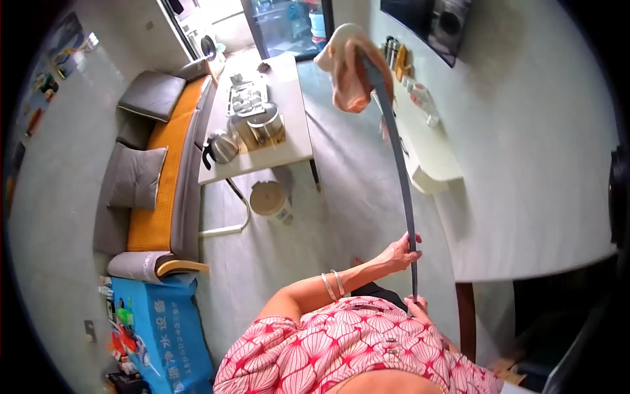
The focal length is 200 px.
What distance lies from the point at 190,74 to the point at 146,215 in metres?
1.453

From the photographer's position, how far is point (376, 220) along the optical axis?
50.15 inches

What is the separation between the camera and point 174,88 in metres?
1.492

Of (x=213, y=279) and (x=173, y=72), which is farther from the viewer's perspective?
(x=173, y=72)

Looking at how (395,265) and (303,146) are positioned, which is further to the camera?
(303,146)

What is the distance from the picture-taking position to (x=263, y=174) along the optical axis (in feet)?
5.031

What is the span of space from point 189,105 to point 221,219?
3.538 ft

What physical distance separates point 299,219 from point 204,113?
4.158 feet

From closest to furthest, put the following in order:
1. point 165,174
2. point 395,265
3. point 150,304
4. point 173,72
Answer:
1. point 395,265
2. point 150,304
3. point 165,174
4. point 173,72

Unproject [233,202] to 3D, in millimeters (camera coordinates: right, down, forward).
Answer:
(-643, 47, 1479)

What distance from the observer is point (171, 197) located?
3.611 ft

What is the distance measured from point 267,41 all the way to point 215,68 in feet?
2.668

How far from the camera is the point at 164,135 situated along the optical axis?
1.321 metres

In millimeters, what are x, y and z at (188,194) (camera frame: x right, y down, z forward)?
(-882, -14, 1203)

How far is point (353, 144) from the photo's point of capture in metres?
1.489

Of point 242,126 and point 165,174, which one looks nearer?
point 242,126

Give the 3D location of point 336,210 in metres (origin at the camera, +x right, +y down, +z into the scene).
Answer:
(0.138, 0.091, 1.354)

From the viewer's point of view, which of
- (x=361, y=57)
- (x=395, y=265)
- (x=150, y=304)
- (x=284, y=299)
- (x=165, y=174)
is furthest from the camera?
(x=165, y=174)

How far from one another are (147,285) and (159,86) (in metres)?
2.065

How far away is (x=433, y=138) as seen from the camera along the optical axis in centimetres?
99.7

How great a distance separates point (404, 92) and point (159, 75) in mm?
2580

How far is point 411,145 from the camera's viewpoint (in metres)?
1.070

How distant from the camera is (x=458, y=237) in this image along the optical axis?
96.6cm
